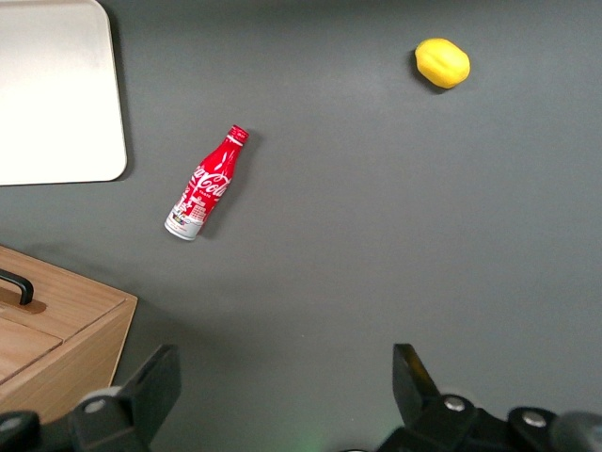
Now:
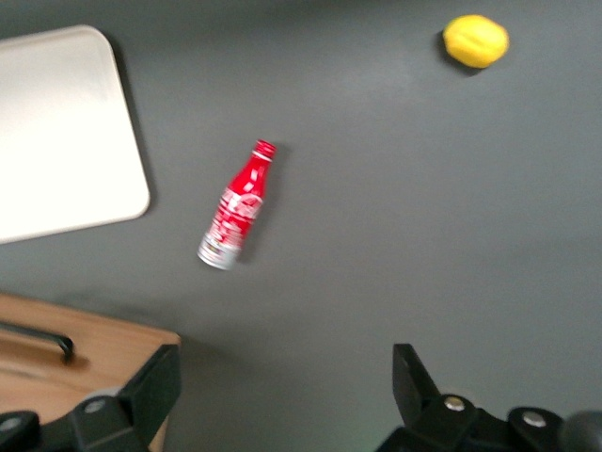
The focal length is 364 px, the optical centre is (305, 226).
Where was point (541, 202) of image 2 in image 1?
[486, 219]
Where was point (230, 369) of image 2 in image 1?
[181, 336]
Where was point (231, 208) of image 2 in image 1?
[199, 184]
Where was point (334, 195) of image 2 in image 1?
[298, 186]
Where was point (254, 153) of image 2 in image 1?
[227, 136]
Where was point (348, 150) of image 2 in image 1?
[316, 146]
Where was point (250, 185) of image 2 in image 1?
[220, 165]
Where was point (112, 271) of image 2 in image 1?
[81, 229]
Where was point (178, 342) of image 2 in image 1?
[135, 303]
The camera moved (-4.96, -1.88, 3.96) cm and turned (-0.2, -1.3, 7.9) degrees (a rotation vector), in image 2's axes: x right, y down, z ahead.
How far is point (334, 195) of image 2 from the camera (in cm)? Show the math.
In image 1: (298, 186)
Lens distortion: small
Corrected for the turn = (298, 186) rotated by (0.2, 1.3, -7.9) degrees = (301, 186)
Shift in x = 301 - 334 = -33 px
Pixels from centre = 301 - 305 = -4 px
Depth = (focal length * move right - pixels from centre * move ahead) / shift = (364 * (-4.96) - (-4) * 3.96) / (-33) = (-1805.44 - (-15.84)) / (-33) = -1789.6 / (-33) = 54.2 cm
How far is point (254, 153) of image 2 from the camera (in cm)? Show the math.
In image 1: (227, 136)
Lens distortion: small
Corrected for the turn = (227, 136) rotated by (0.2, 1.3, -7.9) degrees = (224, 146)
Shift in x = 224 - 254 = -30 px
Pixels from centre = 224 - 305 = -81 px
Depth = (focal length * move right - pixels from centre * move ahead) / shift = (364 * (-4.96) - (-81) * 3.96) / (-30) = (-1805.44 - (-320.76)) / (-30) = -1484.68 / (-30) = 49.5 cm
